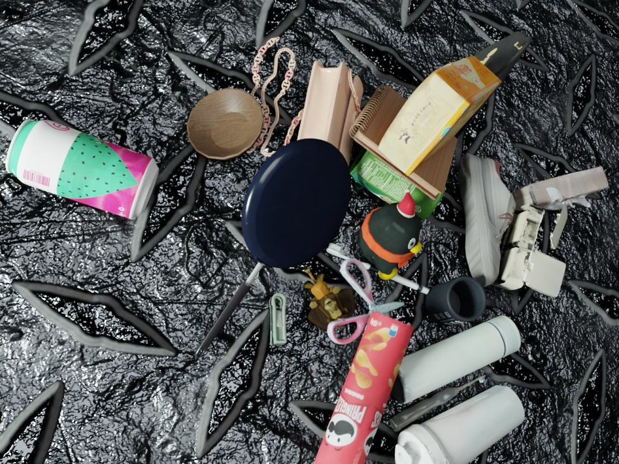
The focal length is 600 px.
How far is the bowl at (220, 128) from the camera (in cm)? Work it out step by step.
Edges: (186, 125), (262, 124)
Actual size across the line of sight: about 11.4 cm
Size in the image = sqrt((262 - 186)^2 + (125 - 124)^2) = 76 px
Depth = focal length * actual size / size in the image = 600 * 11.4 / 76 = 90.0 cm
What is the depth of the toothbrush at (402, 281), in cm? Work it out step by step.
Edges: (328, 247), (427, 294)
Actual size across the line of sight: about 17.7 cm
Size in the image = sqrt((427 - 328)^2 + (294 - 247)^2) = 110 px
Depth = focal length * actual size / size in the image = 600 * 17.7 / 110 = 96.5 cm
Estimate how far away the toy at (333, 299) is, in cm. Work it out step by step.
Edges: (323, 273), (323, 329)
Actual size across the line of sight: about 8.4 cm
Size in the image = 329 - 273 = 56 px
Depth = focal length * actual size / size in the image = 600 * 8.4 / 56 = 90.0 cm
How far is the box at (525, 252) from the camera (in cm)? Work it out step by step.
Edges: (532, 205), (516, 289)
Actual size across the line of sight: about 14.0 cm
Size in the image = sqrt((532 - 516)^2 + (289 - 205)^2) = 86 px
Depth = focal length * actual size / size in the image = 600 * 14.0 / 86 = 97.7 cm
